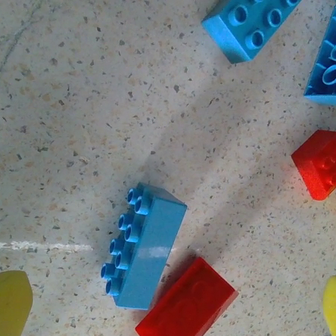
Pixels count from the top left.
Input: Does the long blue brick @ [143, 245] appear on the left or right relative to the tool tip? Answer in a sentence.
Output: With respect to the fingers, the long blue brick @ [143, 245] is located on the left.
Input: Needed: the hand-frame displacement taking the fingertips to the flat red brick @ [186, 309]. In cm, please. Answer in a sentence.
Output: In the tool frame, the flat red brick @ [186, 309] is offset from the fingertips by 0.7 cm to the right, 8.4 cm down and 6.2 cm forward.
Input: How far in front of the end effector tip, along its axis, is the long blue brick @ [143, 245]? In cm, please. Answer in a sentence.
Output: Measured along the approach axis, the fingertips are short of the long blue brick @ [143, 245] by 5.4 cm.
